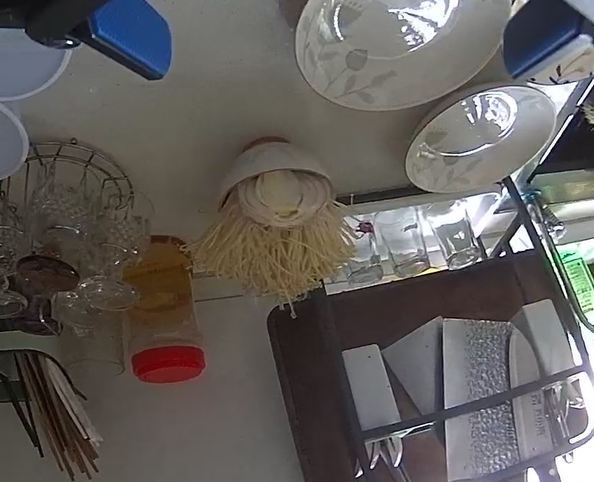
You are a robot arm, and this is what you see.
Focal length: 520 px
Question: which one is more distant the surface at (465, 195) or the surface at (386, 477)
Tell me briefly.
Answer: The more distant is the surface at (465, 195).

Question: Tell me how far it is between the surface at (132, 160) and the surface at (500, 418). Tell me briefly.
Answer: Somewhere around 475 mm.

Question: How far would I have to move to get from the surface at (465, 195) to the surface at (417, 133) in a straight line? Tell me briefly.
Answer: 194 mm

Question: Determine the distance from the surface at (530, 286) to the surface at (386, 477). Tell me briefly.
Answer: My estimate is 331 mm.

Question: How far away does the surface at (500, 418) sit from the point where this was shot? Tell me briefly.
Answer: I'd say 511 mm.

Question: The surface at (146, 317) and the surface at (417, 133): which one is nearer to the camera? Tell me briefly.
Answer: The nearer one is the surface at (417, 133).

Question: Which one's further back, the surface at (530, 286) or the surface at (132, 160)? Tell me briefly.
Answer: My answer is the surface at (530, 286).

